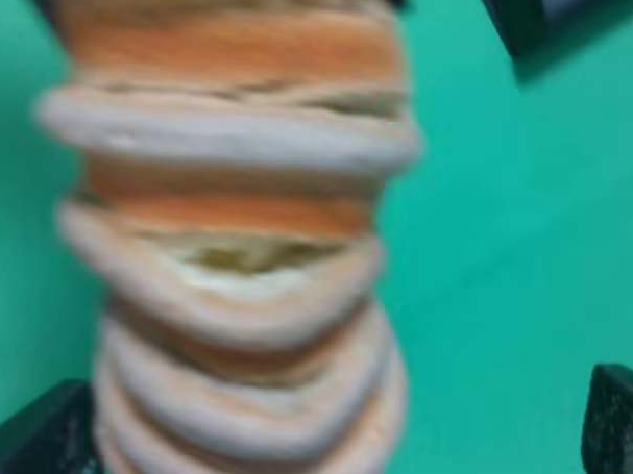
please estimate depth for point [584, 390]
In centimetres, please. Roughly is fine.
33 cm.

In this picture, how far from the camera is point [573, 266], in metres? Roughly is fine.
0.33 m.

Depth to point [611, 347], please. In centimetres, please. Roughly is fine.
34 cm.

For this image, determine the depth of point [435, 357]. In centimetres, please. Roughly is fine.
32 cm.

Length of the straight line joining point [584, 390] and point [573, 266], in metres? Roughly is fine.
0.07 m.

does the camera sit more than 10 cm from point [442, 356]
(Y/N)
Y.

